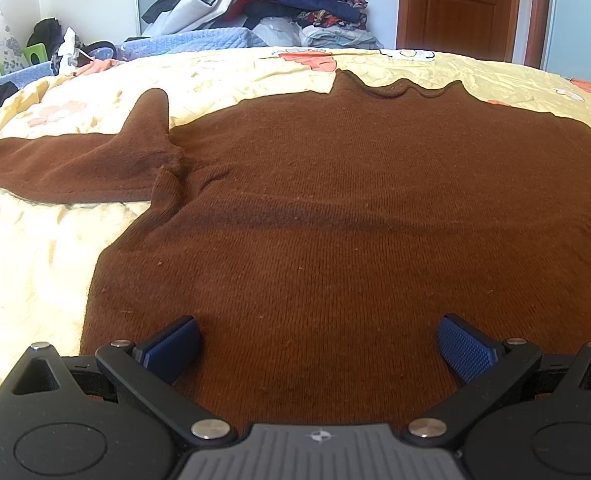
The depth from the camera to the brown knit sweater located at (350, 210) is 203 millimetres.
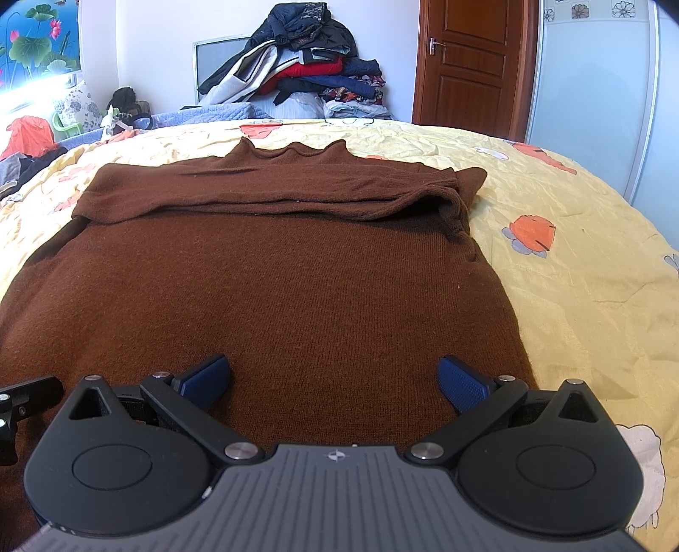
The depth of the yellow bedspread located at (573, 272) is 209 millimetres.
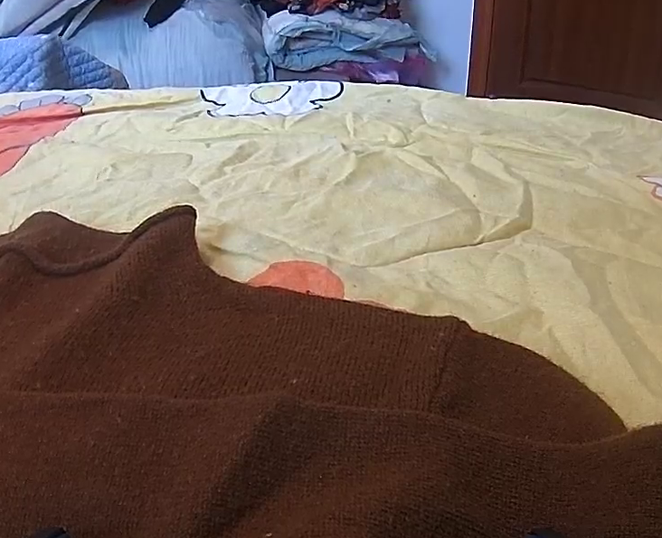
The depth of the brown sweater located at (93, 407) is 167 millimetres.
